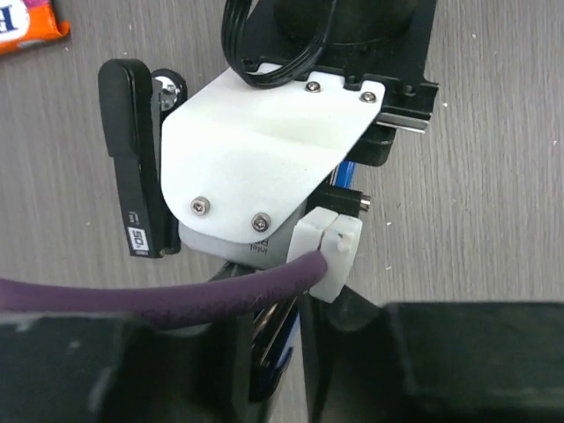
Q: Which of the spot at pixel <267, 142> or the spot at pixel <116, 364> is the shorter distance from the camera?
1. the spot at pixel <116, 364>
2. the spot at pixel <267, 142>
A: 1. the spot at pixel <116, 364>
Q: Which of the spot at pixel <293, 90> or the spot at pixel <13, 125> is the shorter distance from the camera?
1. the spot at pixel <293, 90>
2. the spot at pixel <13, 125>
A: 1. the spot at pixel <293, 90>
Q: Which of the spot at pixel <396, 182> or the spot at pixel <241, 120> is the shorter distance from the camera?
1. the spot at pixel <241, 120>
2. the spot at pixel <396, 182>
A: 1. the spot at pixel <241, 120>
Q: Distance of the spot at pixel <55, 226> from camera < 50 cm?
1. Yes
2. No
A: 1. Yes
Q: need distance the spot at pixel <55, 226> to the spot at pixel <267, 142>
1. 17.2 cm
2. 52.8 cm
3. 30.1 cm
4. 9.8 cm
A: 3. 30.1 cm
